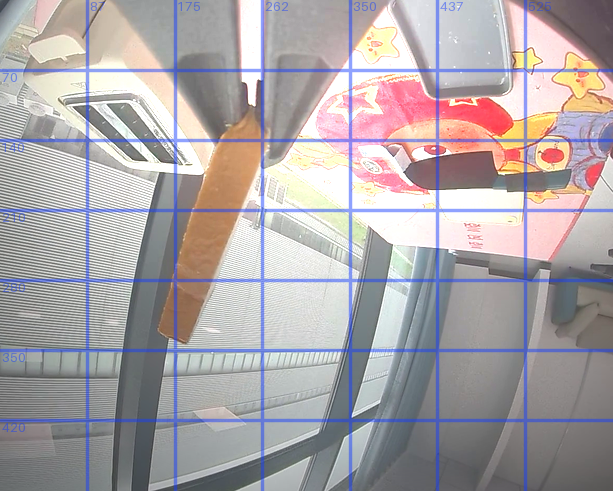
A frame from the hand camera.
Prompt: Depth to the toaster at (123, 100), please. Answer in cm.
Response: 19.1 cm

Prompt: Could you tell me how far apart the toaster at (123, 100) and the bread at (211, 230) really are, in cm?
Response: 21.5 cm

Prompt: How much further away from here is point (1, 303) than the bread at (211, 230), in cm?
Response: 29.9 cm

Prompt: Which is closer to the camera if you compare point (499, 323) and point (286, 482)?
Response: point (286, 482)

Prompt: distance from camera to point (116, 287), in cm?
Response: 61.9 cm

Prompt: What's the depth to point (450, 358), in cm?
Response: 339.6 cm

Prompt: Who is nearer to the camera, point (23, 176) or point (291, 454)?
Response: point (23, 176)

